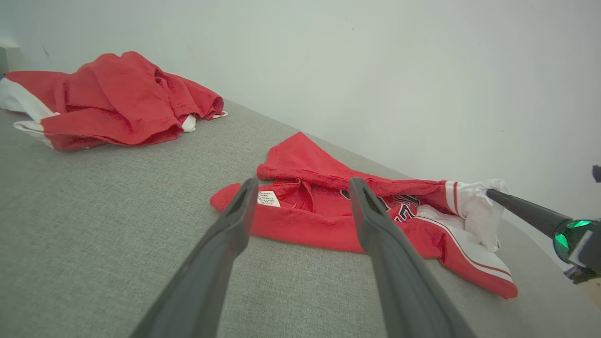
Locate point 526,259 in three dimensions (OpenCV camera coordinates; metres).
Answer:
(0.420, 0.151, 0.401)

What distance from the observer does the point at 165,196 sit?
0.704 ft

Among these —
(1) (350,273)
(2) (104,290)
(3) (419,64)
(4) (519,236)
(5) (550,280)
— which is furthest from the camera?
(3) (419,64)

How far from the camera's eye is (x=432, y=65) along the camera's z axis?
0.622 metres

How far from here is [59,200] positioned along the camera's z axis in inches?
6.96

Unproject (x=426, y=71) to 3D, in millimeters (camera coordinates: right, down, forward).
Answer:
(354, -302, 630)

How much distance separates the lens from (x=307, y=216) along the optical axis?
233mm

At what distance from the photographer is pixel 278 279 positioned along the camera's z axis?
0.196m

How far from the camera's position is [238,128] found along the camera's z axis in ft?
1.211

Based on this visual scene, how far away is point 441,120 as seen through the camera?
68.7 centimetres

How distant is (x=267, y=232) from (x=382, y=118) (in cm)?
61.0

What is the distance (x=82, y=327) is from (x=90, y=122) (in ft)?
0.646

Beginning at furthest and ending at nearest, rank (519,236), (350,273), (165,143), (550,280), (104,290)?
(519,236) → (550,280) → (165,143) → (350,273) → (104,290)

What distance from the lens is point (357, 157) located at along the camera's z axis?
486mm

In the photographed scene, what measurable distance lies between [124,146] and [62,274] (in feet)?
0.473

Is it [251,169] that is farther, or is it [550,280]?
[550,280]

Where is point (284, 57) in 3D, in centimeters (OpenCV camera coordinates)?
(-4.3, -34.3, 64.2)

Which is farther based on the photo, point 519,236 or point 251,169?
point 519,236

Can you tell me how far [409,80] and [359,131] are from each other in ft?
0.647

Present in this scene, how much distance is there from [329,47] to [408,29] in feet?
0.686

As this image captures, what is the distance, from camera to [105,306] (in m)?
0.143

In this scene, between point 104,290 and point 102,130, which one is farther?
point 102,130

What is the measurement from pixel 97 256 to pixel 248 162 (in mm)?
178
